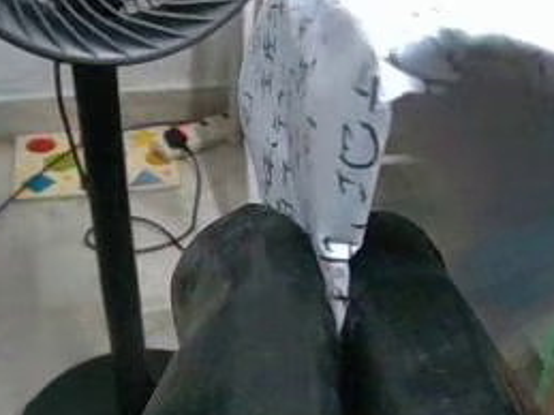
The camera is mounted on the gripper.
[INFO] pixel (326, 309) distance from lens: 0.07 m
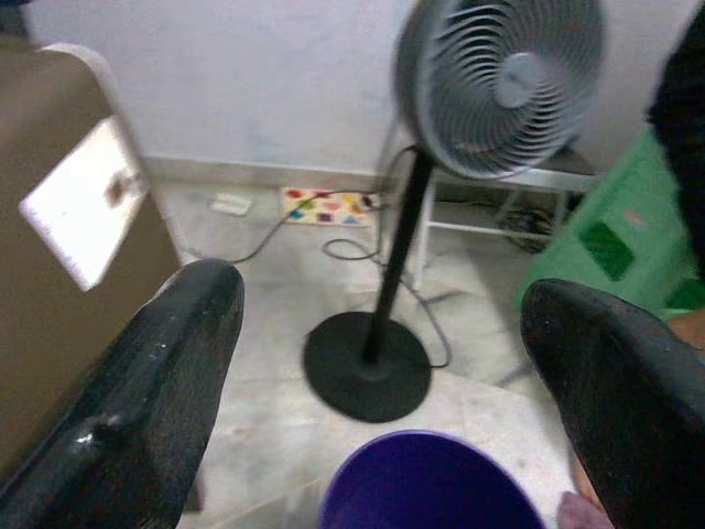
[INFO] pixel (468, 133) distance from lens: 0.55 m
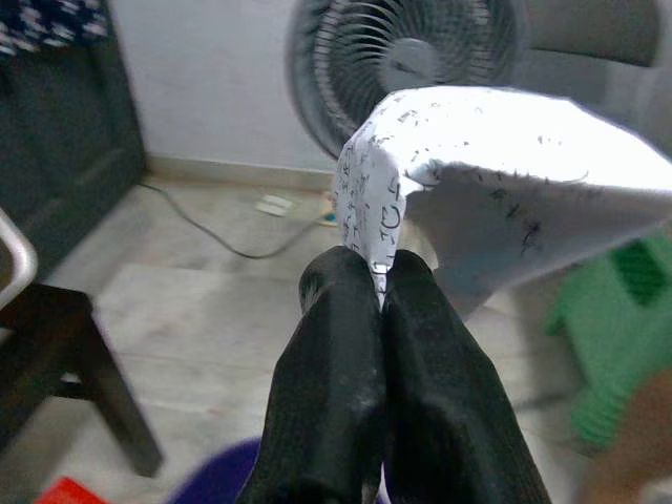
[INFO] the folded white printed paper at (494, 177) distance from lens: 0.08 m
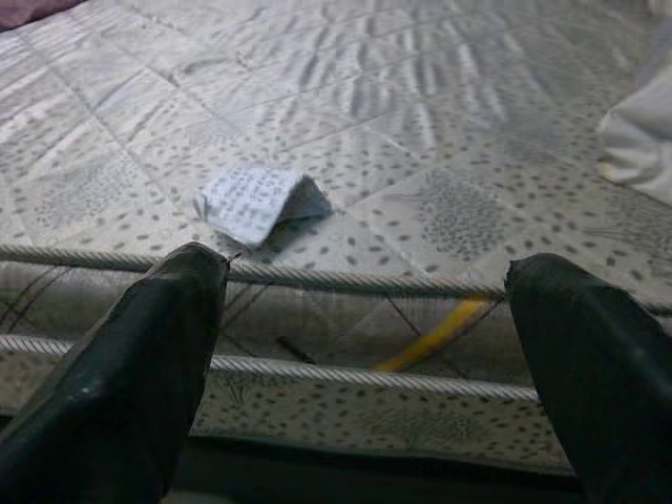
[INFO] the thin yellow strip at (435, 337) distance from lens: 0.27 m
